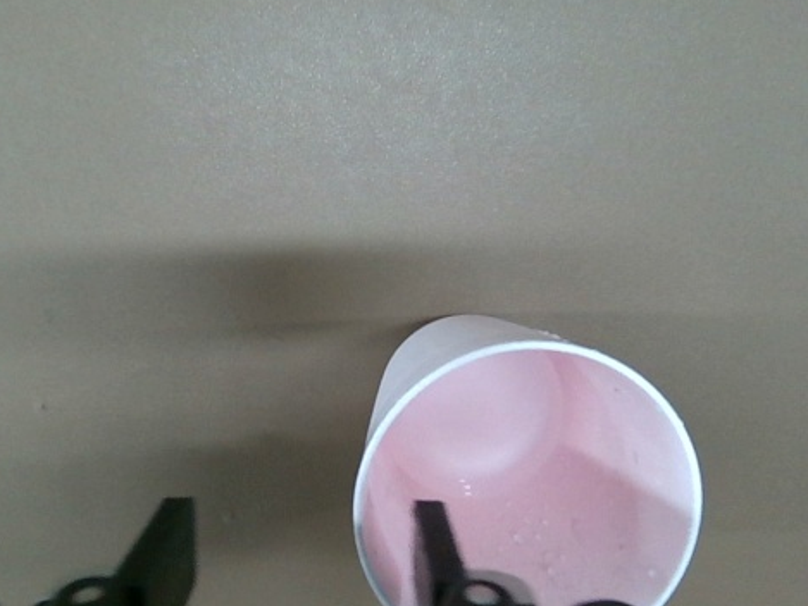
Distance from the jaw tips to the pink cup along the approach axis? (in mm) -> 34 millimeters
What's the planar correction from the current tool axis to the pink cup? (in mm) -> Right by 74 millimeters, then up by 5 millimeters
